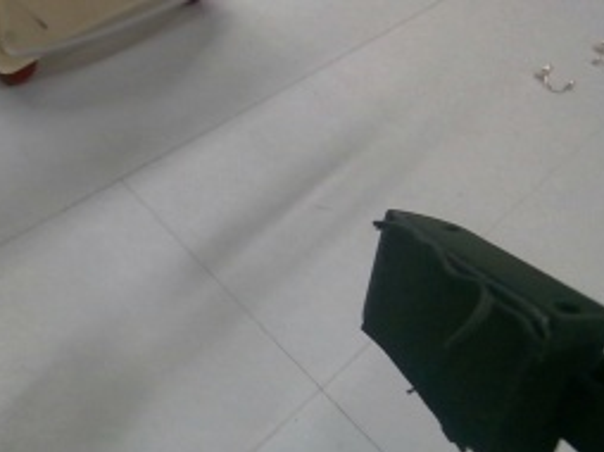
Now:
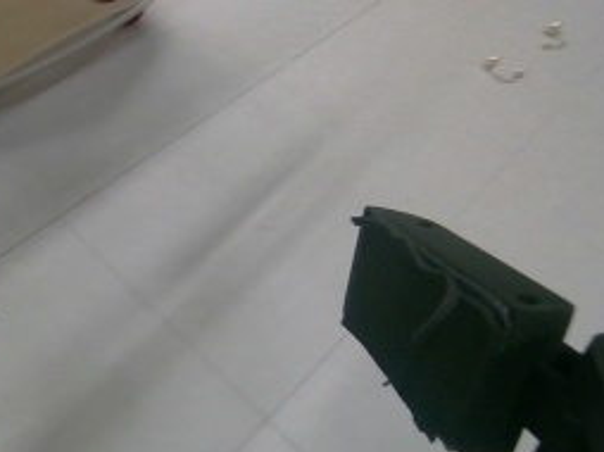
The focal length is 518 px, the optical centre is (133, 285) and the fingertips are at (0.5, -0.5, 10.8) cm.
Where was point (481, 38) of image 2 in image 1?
[534, 48]
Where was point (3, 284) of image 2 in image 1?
[65, 238]
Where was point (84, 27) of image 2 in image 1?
[151, 1]
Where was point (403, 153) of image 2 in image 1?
[455, 149]
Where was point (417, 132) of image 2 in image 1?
[470, 131]
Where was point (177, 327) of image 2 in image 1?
[233, 295]
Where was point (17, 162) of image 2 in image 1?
[80, 123]
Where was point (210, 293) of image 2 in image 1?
[266, 266]
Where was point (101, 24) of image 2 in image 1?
out of view
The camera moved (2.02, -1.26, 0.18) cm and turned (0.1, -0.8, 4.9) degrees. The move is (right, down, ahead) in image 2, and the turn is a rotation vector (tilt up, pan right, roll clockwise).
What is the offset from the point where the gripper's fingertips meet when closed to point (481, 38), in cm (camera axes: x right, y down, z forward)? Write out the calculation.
Same point in image 1: (534, 48)
Lens distortion: small
With the camera's turn undone = (534, 48) rotated by (-0.1, 0.8, -4.9) degrees = (523, 13)
Disparity in x = 523 - 481 = 42 px
Pixels from centre = 523 - 133 = 390 px
Depth = (focal length * move right - pixels from centre * move ahead) / disparity = (518 * 2.02 - 390 * 0.18) / 42 = (1046.36 - 70.2) / 42 = 976.16 / 42 = 23.2 cm
Right of the camera ~ 15.8 cm
Down from the camera ~ -11.3 cm
Offset = (right, down, depth) - fingertips = (15.8, -11.3, 23.2) - (0.5, -0.5, 10.8) = (15.3, -10.8, 12.4) cm
Would the fingertips close on that exact spot? no
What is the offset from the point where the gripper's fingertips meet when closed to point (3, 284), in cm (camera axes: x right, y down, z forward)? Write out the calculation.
Same point in image 1: (65, 238)
Lens distortion: small
With the camera's turn undone = (65, 238) rotated by (-0.1, 0.8, -4.9) degrees = (69, 245)
Disparity in x = 69 - 3 = 66 px
Pixels from centre = 69 - 133 = -64 px
Depth = (focal length * move right - pixels from centre * move ahead) / disparity = (518 * 2.02 - (-64) * 0.18) / 66 = (1046.36 - (-11.52)) / 66 = 1057.88 / 66 = 16.0 cm
Right of the camera = (x - centre x) * depth / focal length = (3 - 133) * 16.0 / 518 = -4.0 cm
Down from the camera = (y - centre y) * depth / focal length = (284 - 285) * 16.0 / 518 = 0.0 cm
Offset = (right, down, depth) - fingertips = (-4.0, 0.0, 16.0) - (0.5, -0.5, 10.8) = (-4.5, 0.5, 5.2) cm
Would the fingertips close on that exact spot? no
